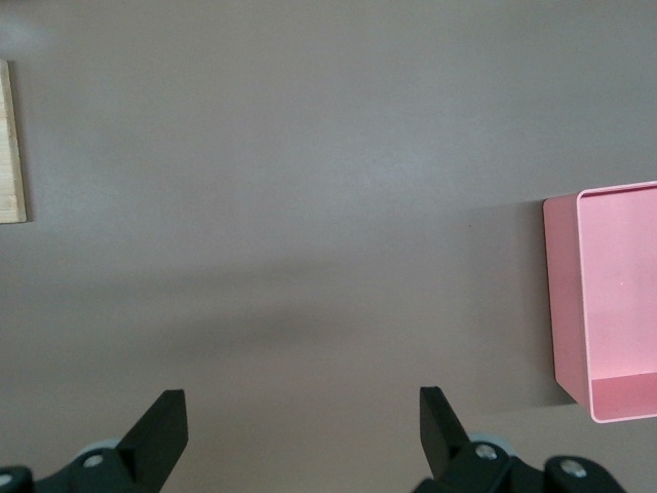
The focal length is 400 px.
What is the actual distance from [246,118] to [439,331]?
0.45 meters

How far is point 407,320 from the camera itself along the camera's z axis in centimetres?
63.0

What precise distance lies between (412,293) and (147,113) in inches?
19.37

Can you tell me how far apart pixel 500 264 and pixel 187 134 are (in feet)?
1.72

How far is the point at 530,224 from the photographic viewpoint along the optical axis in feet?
2.03

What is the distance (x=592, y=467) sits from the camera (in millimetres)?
94

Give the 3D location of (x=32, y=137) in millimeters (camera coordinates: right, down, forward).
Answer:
(-457, -170, 601)

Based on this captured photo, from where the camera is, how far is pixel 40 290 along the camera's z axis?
0.62 metres

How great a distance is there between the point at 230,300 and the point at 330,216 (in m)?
0.20

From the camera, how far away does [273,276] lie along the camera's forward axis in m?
0.62

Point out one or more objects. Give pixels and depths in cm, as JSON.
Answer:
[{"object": "bin", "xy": [605, 297], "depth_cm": 62.4}]

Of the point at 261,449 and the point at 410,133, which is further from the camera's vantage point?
the point at 261,449

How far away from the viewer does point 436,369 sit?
63.7 cm

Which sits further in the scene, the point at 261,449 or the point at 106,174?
the point at 261,449

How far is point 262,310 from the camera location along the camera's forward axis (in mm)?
627

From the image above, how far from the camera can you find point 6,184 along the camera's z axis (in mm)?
590

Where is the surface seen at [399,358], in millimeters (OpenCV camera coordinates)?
(110, 177, 636)
